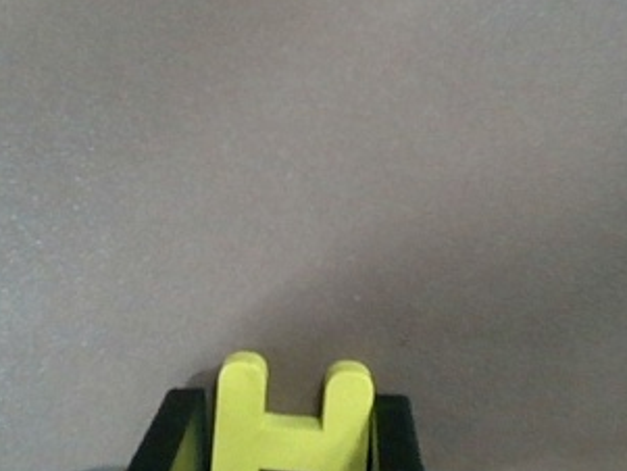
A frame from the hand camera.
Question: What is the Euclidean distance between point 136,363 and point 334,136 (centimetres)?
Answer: 5.8 centimeters.

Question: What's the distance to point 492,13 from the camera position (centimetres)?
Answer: 15.0 centimeters.

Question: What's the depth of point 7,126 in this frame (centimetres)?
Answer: 15.7 centimeters.

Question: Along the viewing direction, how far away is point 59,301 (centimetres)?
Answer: 16.0 centimeters.

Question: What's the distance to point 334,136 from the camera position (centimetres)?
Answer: 15.4 centimeters.

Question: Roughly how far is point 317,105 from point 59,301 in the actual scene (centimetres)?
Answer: 6.3 centimeters.

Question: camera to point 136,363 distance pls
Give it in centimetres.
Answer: 16.1 centimeters.

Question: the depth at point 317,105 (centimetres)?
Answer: 15.4 centimeters.

